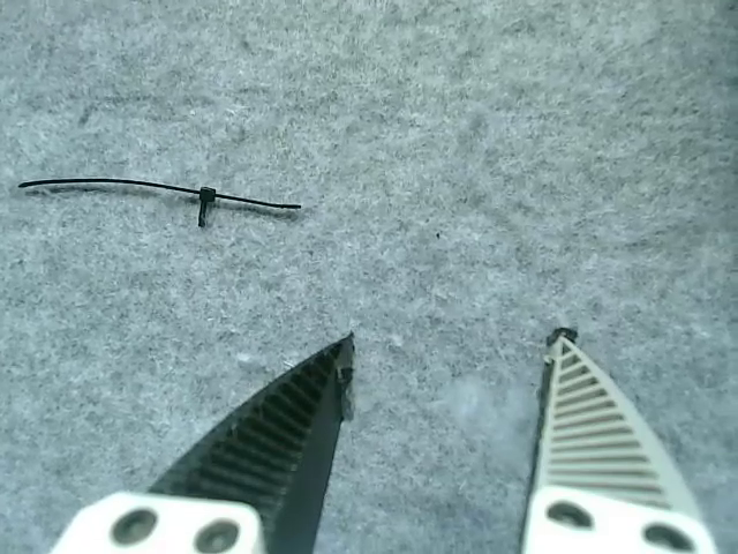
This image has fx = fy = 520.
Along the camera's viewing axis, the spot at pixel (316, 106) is 7 in out.
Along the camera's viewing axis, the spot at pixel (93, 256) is 8 in out.
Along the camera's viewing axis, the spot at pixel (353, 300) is 7 in out.
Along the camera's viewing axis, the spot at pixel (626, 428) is 4 in out.
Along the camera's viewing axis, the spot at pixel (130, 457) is 7 in out.
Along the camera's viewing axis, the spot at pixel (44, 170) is 8 in out.
